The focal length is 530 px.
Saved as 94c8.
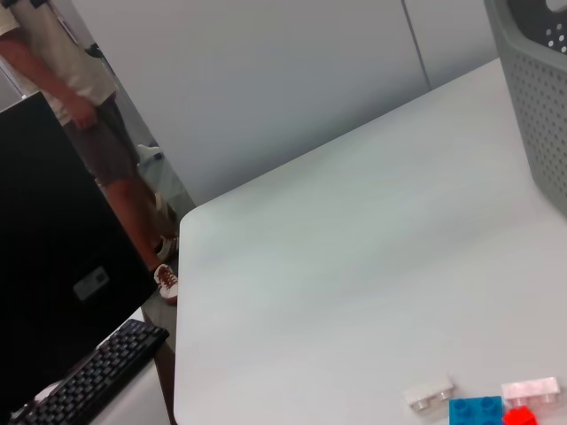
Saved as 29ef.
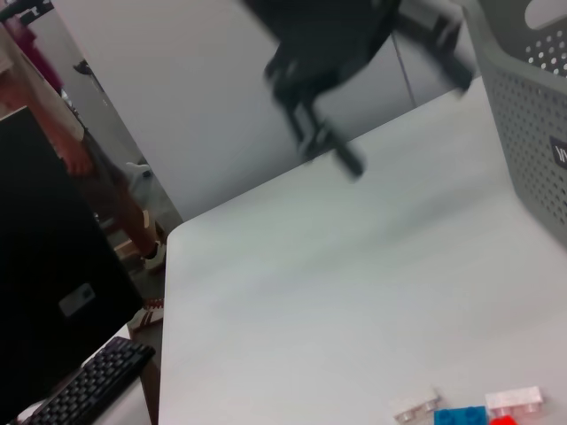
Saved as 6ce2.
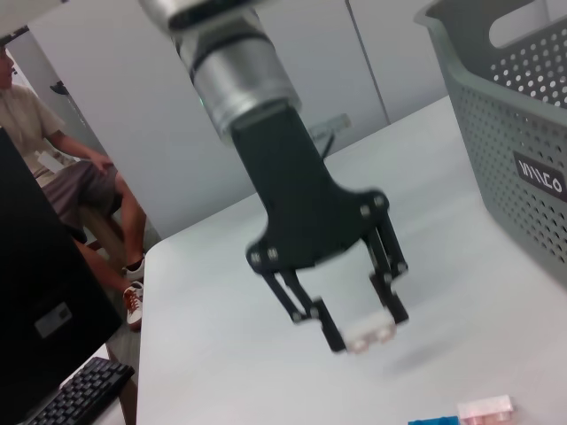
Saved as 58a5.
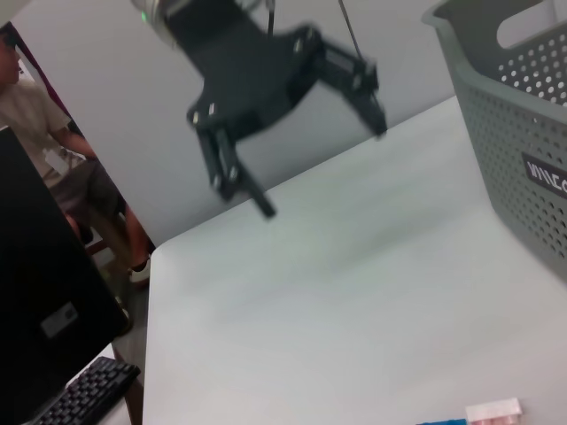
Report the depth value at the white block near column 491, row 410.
The range from the camera to the white block near column 491, row 410 is 32.4 cm.

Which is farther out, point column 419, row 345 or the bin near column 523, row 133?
Out of point column 419, row 345 and the bin near column 523, row 133, the one further from the camera is point column 419, row 345.

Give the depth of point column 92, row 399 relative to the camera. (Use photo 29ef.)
Point column 92, row 399 lies at roughly 82.3 cm from the camera.

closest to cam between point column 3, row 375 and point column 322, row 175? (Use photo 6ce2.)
Depth-wise, of point column 3, row 375 and point column 322, row 175, the nearer is point column 322, row 175.

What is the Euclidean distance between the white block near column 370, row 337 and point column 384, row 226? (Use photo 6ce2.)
A straight line from the white block near column 370, row 337 to point column 384, row 226 would be 7.7 cm long.

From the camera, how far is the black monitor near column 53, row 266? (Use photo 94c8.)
The range from the camera to the black monitor near column 53, row 266 is 73.1 cm.

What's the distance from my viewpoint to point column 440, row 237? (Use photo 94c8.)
Measured from the camera, point column 440, row 237 is 48.4 cm away.

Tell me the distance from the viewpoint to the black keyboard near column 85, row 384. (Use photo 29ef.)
The estimated depth of the black keyboard near column 85, row 384 from the camera is 85.8 cm.

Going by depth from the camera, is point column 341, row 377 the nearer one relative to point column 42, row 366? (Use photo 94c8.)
yes

